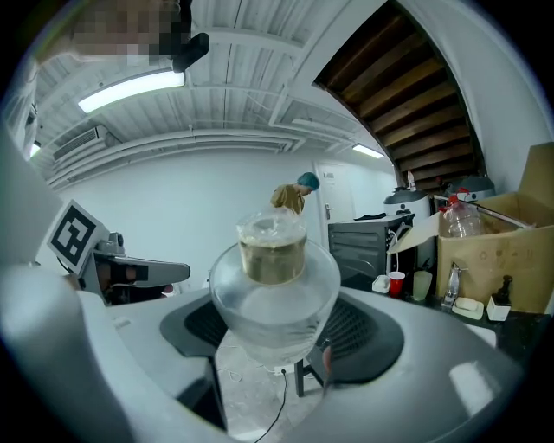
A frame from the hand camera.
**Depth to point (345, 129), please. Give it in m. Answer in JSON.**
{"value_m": 2.106}

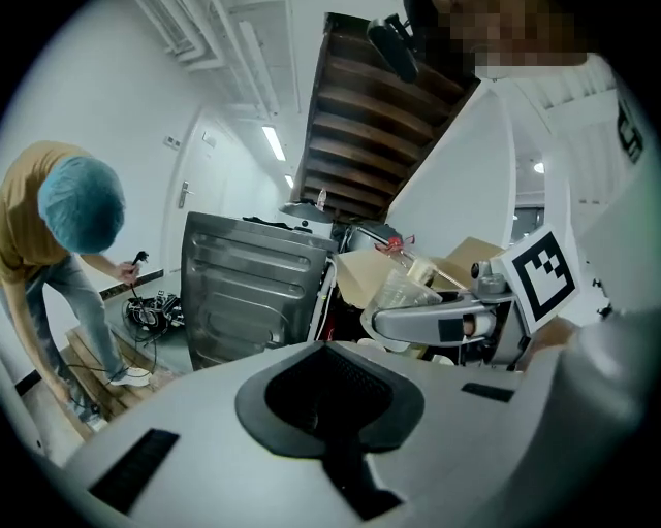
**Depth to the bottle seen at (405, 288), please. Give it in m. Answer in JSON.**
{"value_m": 0.152}

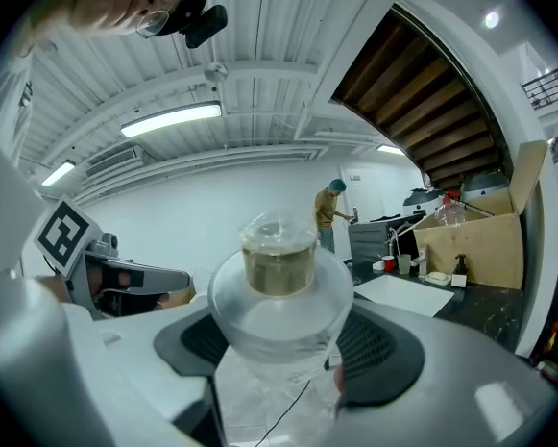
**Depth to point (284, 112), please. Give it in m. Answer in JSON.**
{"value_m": 1.625}

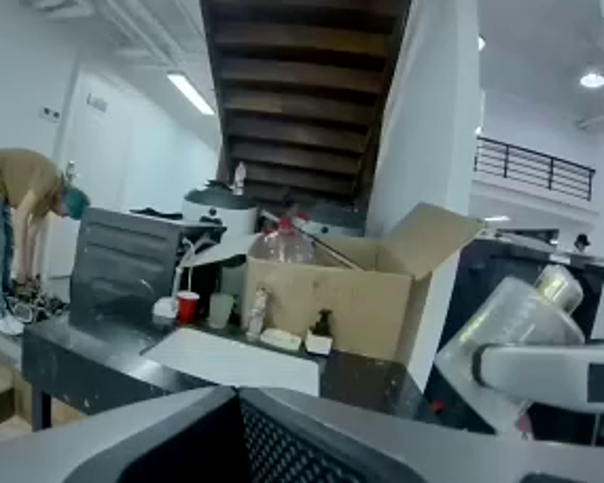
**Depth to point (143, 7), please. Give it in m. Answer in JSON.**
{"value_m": 1.818}

